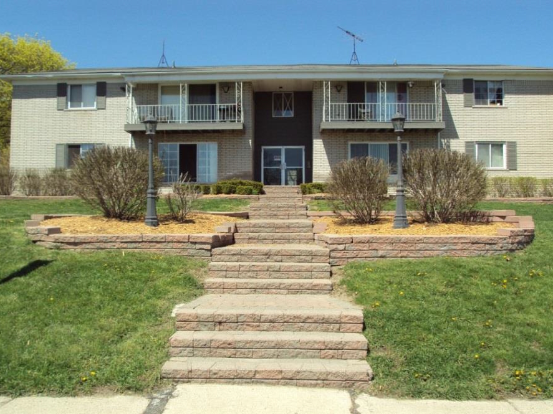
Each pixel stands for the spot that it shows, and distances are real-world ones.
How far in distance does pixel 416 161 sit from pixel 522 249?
255cm

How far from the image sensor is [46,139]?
2039 centimetres

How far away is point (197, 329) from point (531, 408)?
348 cm

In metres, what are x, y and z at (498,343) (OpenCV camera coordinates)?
(2.41, 1.49, 4.79)

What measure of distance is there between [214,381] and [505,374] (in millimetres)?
2923

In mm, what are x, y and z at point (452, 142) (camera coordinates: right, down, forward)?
(7734, -2825, 19404)

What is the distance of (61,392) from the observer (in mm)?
4220

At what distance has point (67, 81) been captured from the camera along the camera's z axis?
2038 centimetres

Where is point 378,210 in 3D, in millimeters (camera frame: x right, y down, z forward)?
(2128, 78, 9248)

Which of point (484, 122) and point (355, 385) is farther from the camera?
point (484, 122)

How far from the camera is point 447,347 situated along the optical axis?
4.75 meters

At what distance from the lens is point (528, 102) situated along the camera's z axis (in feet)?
64.3

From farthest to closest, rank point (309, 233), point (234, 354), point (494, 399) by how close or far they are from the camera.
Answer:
point (309, 233) → point (234, 354) → point (494, 399)

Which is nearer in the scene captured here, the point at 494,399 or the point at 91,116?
the point at 494,399

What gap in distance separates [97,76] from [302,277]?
56.2ft

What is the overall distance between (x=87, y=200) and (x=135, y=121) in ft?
36.8

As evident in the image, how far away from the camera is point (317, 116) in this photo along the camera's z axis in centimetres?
1914

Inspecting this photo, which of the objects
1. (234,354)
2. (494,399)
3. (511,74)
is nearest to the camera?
(494,399)

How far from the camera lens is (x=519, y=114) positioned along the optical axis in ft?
64.2

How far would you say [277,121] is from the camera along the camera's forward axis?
20422 millimetres

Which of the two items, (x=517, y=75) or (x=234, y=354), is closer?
(x=234, y=354)

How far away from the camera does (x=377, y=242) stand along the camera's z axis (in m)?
7.27

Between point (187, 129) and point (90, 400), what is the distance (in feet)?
51.3
